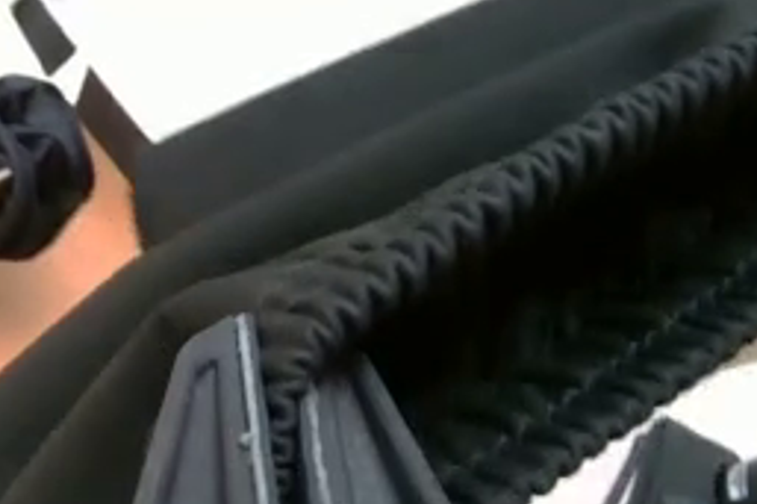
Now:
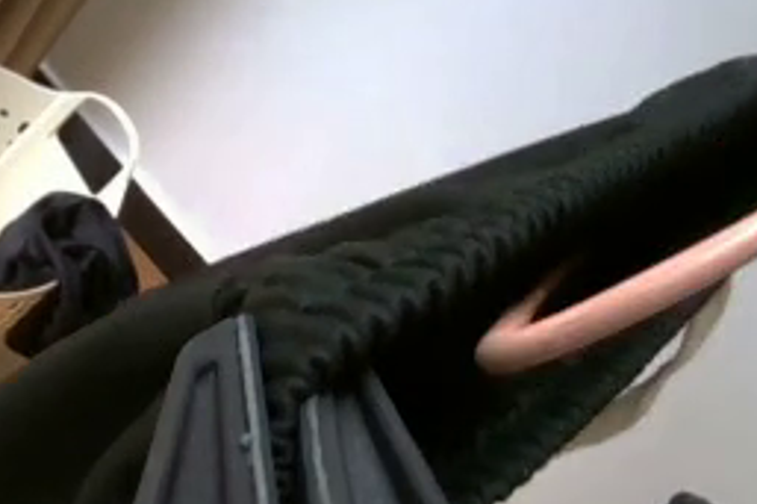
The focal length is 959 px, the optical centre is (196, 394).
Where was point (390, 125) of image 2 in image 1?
[363, 18]
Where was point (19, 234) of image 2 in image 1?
out of view
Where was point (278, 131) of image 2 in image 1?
[245, 19]
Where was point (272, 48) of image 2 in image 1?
out of view
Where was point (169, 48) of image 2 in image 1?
out of view
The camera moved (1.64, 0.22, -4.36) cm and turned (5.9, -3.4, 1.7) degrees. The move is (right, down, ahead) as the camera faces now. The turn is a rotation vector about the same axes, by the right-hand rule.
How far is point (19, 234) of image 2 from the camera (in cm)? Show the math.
Match in image 1: out of view, so can't triangulate
Estimated depth ~ 126.8 cm
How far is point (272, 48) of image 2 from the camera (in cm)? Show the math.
Match in image 1: out of view, so can't triangulate
Estimated depth ~ 155.0 cm
